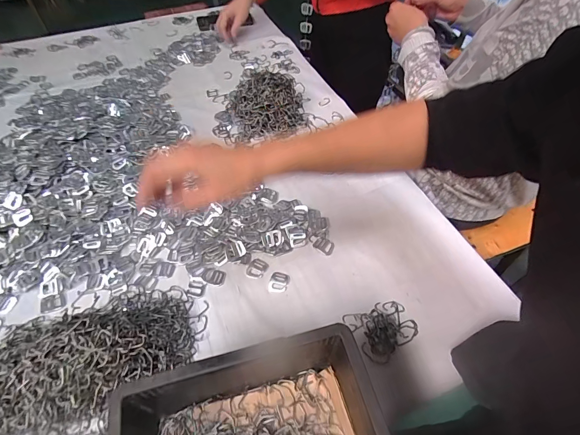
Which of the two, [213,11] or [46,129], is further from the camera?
[213,11]

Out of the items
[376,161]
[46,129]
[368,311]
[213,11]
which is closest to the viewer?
[376,161]

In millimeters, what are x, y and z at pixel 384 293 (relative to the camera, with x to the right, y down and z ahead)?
(144, 116, 518)

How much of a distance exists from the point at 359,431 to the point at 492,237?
0.565m

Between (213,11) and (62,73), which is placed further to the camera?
(213,11)

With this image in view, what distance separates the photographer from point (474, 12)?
28.00 inches

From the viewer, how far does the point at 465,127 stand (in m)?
0.338

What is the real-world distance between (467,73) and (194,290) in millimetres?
505

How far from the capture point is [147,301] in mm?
507

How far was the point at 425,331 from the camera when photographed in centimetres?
48.3

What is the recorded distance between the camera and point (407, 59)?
620 mm

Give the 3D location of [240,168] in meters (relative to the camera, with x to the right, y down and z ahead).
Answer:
(-0.048, -0.047, 0.327)

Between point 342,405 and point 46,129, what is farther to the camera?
point 46,129

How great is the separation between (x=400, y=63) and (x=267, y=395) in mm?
612

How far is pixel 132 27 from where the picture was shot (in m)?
1.009

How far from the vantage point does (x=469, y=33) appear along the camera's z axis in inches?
28.81

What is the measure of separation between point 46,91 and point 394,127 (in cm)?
86.1

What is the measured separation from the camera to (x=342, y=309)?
1.641 feet

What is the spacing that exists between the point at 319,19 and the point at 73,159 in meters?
0.727

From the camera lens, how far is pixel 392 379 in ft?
1.445

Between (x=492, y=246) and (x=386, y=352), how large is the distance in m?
0.456

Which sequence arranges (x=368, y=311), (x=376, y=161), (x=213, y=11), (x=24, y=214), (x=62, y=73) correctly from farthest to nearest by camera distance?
1. (x=213, y=11)
2. (x=62, y=73)
3. (x=24, y=214)
4. (x=368, y=311)
5. (x=376, y=161)

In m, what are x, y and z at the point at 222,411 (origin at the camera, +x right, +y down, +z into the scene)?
(-0.081, 0.233, 0.408)
